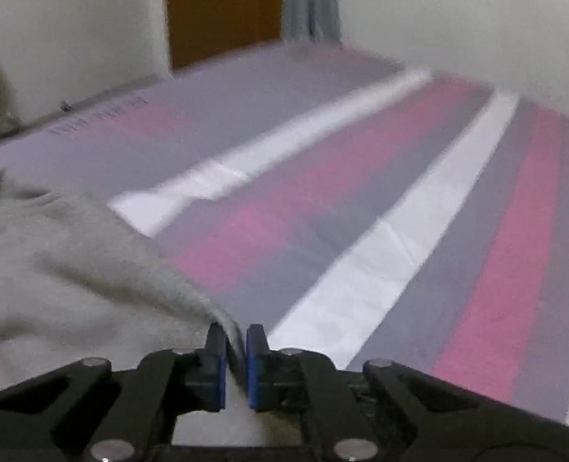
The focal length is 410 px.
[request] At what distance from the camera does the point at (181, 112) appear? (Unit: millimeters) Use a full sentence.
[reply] The distance from the camera to the point at (181, 112) is 569 millimeters.
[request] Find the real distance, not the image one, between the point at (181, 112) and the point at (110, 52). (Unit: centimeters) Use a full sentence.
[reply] A straight line from the point at (181, 112) to the point at (110, 52) would be 182.2 centimeters long.
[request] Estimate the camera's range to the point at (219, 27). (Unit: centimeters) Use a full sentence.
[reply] The camera sees the point at (219, 27) at a depth of 189.9 centimeters.
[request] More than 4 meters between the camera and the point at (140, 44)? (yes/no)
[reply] no
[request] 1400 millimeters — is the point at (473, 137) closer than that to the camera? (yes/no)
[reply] yes
